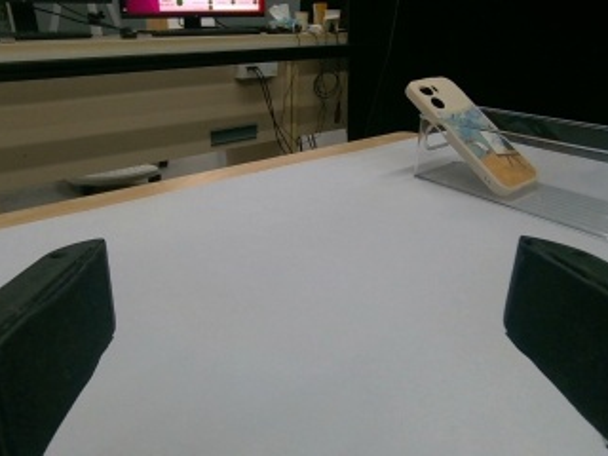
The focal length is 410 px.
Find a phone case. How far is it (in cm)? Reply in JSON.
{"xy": [496, 162], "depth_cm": 43.4}
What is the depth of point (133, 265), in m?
0.322
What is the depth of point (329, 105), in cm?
185.5
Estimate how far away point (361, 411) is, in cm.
19.8
